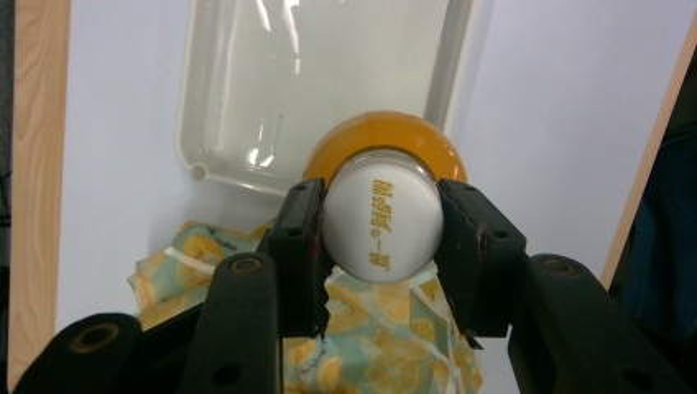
Q1. Is the white cap near <383, 212> small enough across to fit a 5 cm opening?
A) No B) Yes
A1. B) Yes

Q2. Report the depth value at the small bottle near <380, 160>.
A) 5.2 cm B) 1.7 cm C) 2.9 cm D) 9.1 cm
A2. D) 9.1 cm

